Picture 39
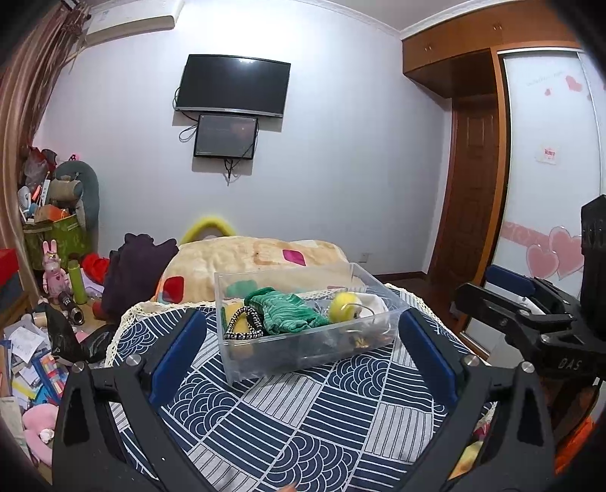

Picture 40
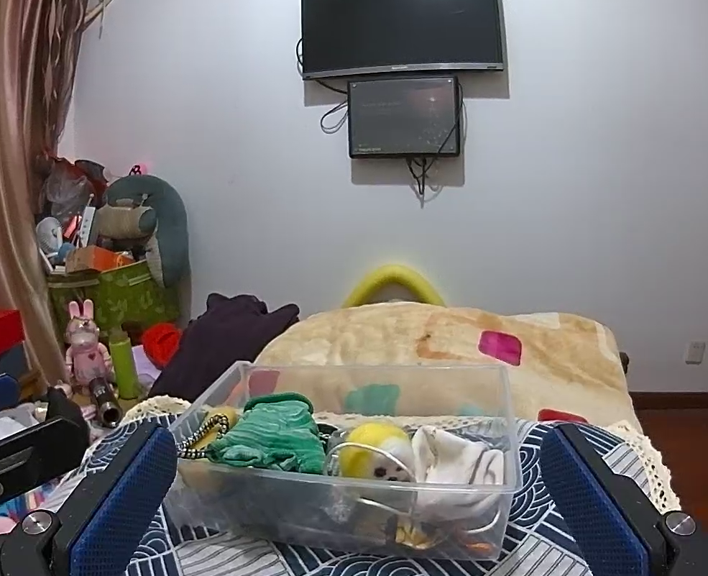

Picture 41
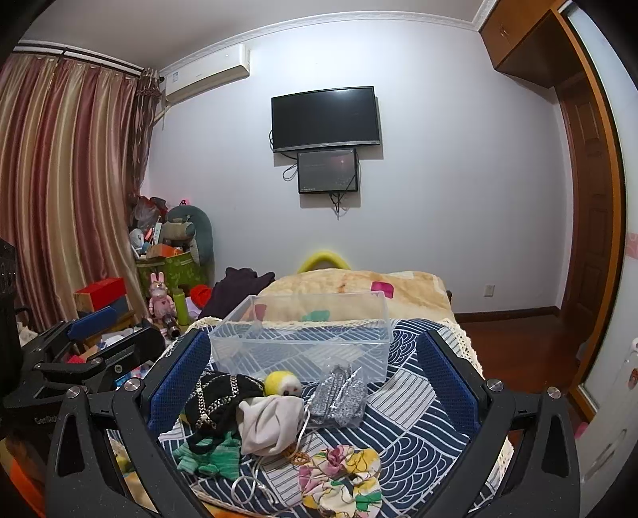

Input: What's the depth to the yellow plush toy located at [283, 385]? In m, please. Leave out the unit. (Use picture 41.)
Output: 0.268
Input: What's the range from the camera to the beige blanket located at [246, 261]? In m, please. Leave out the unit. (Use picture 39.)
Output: 0.776
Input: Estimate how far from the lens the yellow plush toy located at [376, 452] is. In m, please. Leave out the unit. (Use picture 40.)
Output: 0.251
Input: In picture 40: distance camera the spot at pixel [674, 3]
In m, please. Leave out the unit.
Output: 1.100
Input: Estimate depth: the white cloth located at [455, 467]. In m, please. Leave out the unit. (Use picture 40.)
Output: 0.255
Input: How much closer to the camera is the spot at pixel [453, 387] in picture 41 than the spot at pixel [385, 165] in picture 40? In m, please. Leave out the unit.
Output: 1.508
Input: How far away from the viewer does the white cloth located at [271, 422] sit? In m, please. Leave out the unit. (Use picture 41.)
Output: 0.196
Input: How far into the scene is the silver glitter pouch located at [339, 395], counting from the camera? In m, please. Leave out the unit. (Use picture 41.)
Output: 0.247
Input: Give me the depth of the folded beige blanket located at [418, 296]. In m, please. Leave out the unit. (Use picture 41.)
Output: 0.822
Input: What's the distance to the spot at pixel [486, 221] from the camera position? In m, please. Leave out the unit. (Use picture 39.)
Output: 1.558
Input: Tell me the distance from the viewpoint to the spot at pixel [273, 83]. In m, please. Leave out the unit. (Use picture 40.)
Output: 1.602
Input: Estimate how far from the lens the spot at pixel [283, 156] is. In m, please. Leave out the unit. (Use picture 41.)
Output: 1.607
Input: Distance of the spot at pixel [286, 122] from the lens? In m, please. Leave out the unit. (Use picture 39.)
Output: 1.455
